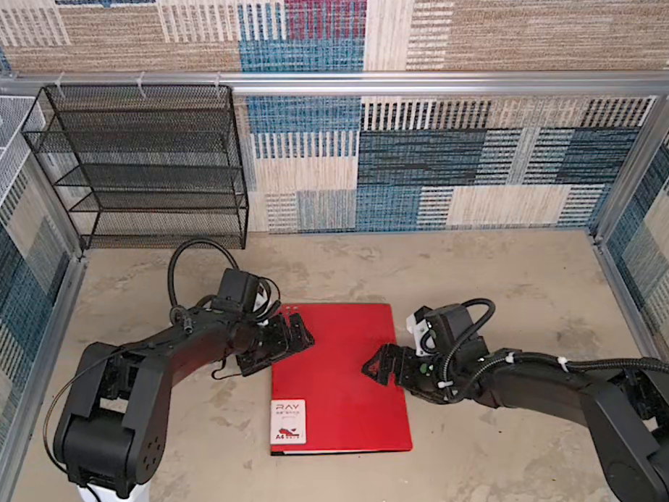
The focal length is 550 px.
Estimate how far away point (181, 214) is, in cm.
121.9
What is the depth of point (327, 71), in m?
0.965
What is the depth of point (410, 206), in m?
1.220
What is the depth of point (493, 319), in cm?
81.0
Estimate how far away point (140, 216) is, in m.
1.216
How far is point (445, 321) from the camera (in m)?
0.782
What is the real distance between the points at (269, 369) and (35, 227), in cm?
57.4
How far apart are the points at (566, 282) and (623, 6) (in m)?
0.519
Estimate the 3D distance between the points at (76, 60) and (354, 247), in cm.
64.0
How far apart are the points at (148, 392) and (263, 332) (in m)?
0.361
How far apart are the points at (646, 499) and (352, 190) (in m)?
0.833
